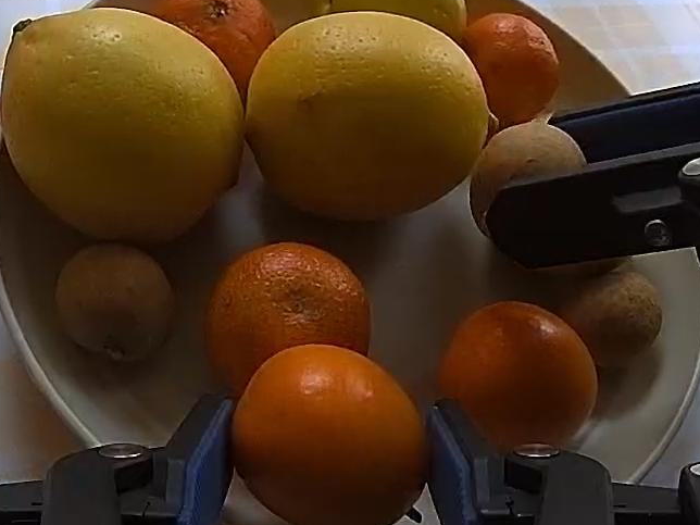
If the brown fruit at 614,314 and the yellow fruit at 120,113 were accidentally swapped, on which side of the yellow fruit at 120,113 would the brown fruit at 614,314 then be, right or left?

Left

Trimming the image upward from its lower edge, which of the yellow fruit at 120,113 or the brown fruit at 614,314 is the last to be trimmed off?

The yellow fruit

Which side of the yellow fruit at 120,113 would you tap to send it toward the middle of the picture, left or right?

Left

